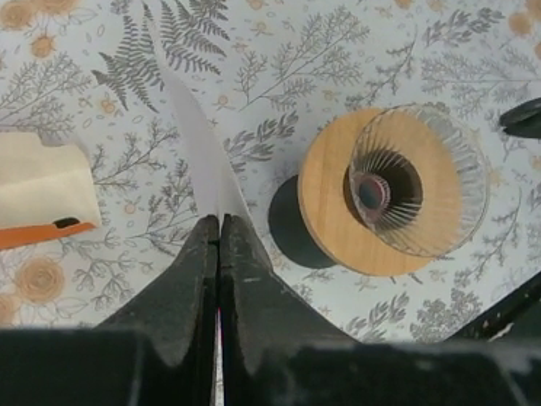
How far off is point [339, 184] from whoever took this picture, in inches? Looks like 15.8 in.
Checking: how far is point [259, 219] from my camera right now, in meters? Depth: 0.532 m.
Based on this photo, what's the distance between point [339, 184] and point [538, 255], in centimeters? Around 31.3 cm, point to point.
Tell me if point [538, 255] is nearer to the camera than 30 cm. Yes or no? No.
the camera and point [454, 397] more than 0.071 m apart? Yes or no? No.
